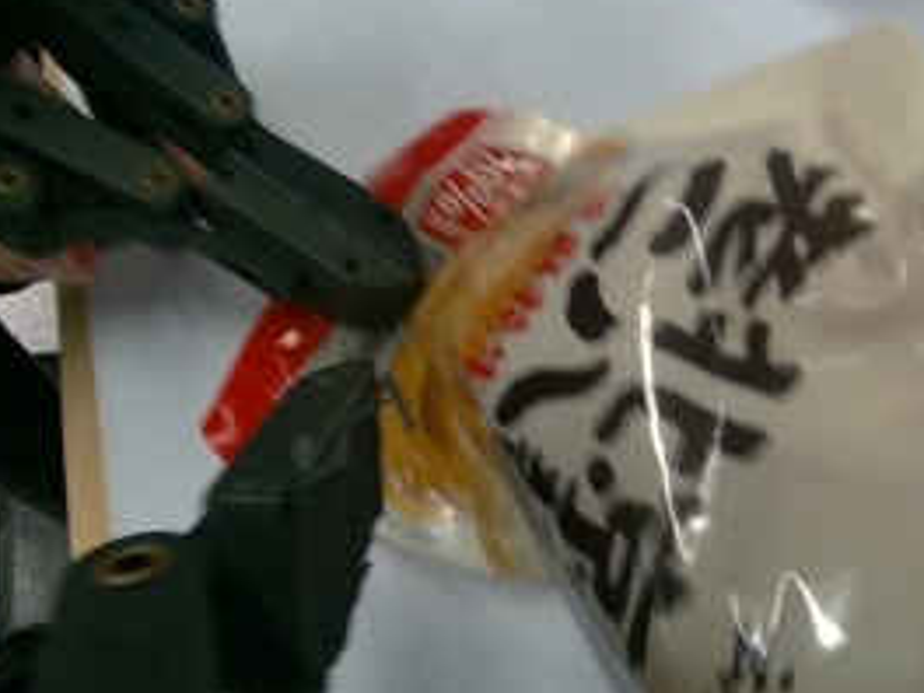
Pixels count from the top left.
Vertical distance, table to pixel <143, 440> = 0.0 cm
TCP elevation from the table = 1.7 cm
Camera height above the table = 11.4 cm
